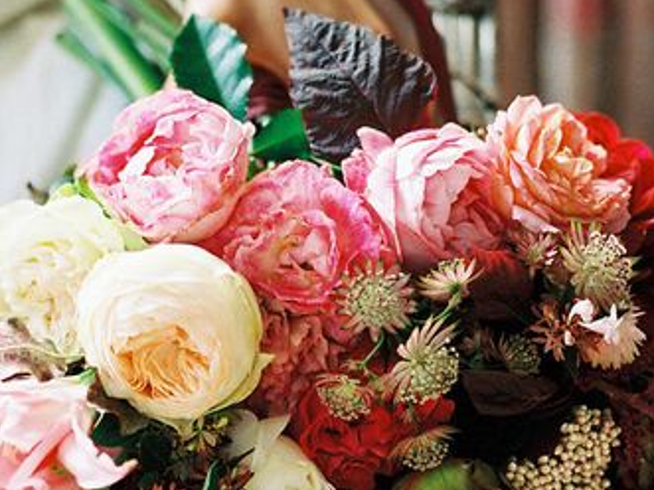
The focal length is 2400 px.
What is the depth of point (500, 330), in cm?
97.6
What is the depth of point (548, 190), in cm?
96.3
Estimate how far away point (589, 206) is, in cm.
96.7
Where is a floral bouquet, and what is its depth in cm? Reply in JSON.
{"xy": [271, 437], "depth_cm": 93.7}
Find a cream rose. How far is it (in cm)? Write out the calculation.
Pixel: (170, 330)
Endpoints: (85, 279), (257, 382)
Size in the image = sqrt((257 - 85)**2 + (382 - 279)**2) = 200 px
True size ~ 7.5 cm
Depth = focal length * true size / size in the image = 2400 * 7.5 / 200 = 90.0 cm
